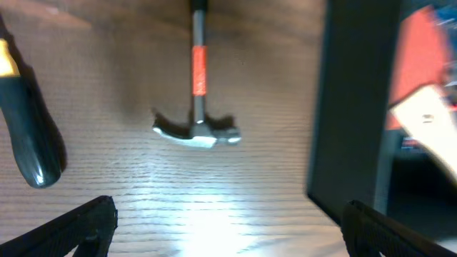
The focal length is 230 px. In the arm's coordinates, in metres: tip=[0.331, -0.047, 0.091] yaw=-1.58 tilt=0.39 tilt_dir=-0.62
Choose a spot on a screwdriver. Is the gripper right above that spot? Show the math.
Screwdriver: pixel (36, 152)
Where the gripper would land: (201, 151)
Offset right in the picture ≈ -0.112 m
Offset up in the picture ≈ 0.009 m
Picture right, in the arm's axes = (cos(yaw), sin(yaw)) = (cos(-1.58), sin(-1.58)) = (-0.009, -1.000)
Picture up, in the arm's axes = (-sin(yaw), cos(yaw)) = (1.000, -0.009)
Move = offset right · picture right + offset up · picture up = -0.112 · (-0.009, -1.000) + 0.009 · (1.000, -0.009) = (0.010, 0.112) m
Goal = tip + move = (0.331, -0.047) + (0.010, 0.112) = (0.341, 0.065) m
Distance to move = √(0.010² + 0.112²) = 0.112 m
Lined up (within 0.02 m)? 0.112 ≥ 0.02, so no
